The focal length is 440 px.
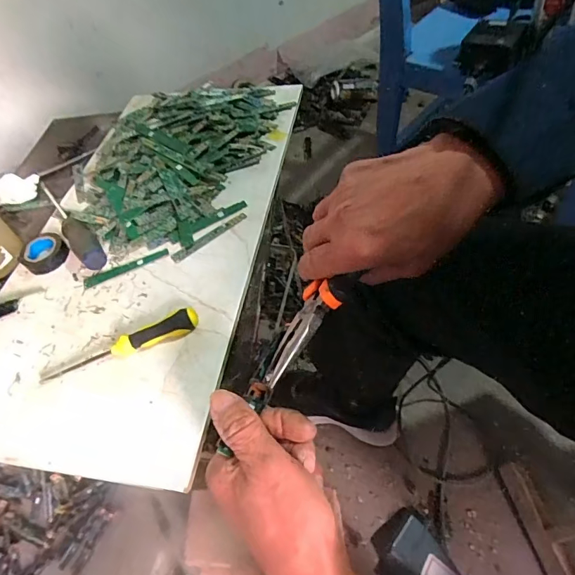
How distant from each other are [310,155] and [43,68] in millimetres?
699

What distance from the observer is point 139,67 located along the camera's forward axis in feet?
3.998

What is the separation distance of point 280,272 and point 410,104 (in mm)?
497

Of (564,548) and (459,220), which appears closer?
(459,220)

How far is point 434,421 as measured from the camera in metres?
0.754

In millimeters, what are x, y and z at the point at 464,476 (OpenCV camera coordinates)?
(281, 301, 694)

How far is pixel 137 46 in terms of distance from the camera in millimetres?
1177

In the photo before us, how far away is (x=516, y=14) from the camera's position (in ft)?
2.107

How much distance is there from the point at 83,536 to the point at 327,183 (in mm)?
880

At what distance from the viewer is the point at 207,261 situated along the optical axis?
1.573ft

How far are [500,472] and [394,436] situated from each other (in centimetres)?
16.6

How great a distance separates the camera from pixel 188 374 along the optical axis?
0.400 metres

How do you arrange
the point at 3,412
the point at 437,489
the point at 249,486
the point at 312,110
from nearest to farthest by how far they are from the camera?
the point at 249,486, the point at 3,412, the point at 437,489, the point at 312,110

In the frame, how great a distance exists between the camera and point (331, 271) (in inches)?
11.66

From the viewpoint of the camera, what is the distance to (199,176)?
0.529 metres

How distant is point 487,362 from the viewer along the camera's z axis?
1.467 ft

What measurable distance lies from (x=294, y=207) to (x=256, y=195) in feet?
1.725

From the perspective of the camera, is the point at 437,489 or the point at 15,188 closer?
the point at 15,188

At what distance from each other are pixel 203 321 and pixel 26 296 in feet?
0.701

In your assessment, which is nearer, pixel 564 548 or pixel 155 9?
pixel 564 548

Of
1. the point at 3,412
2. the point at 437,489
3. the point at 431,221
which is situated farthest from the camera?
the point at 437,489

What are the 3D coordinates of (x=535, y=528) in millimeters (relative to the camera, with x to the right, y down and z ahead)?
(357, 347, 628)

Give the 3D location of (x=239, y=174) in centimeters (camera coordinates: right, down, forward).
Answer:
(-6.1, -14.3, 55.3)
